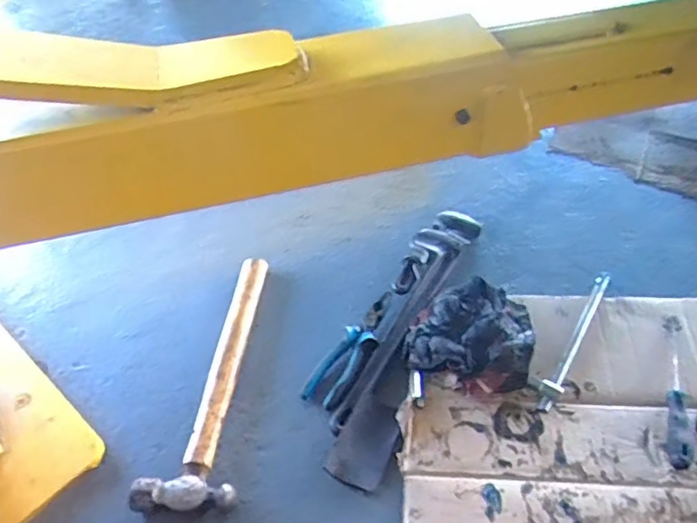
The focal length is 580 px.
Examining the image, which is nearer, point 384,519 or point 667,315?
point 384,519

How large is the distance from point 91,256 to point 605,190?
0.88 metres

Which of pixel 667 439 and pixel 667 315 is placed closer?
pixel 667 439

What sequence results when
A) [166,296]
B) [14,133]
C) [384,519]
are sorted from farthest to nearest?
[166,296], [384,519], [14,133]

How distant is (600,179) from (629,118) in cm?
17.8

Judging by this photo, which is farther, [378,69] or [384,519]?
[384,519]

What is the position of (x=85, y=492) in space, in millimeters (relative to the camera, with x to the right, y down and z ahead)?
(-309, 272, 699)

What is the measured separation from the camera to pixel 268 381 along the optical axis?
31.14 inches

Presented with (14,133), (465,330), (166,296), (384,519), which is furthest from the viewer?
(166,296)

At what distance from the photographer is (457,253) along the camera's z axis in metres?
0.90

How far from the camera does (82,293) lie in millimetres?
942

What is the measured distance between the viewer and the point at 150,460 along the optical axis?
2.405 ft

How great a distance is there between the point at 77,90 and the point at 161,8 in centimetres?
154.9

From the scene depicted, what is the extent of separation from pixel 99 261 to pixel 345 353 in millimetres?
471

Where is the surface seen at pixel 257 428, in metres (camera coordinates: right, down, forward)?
(-0.115, 0.213, 0.748)

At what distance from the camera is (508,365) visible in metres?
0.75

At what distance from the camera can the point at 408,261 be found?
0.89m

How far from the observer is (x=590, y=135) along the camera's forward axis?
1108mm

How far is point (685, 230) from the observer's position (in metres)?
0.86

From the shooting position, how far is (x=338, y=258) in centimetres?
93.8

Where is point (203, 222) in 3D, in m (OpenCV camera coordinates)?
(-0.251, -0.068, 1.023)

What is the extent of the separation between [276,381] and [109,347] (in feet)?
0.87

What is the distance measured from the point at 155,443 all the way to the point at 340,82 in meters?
0.52
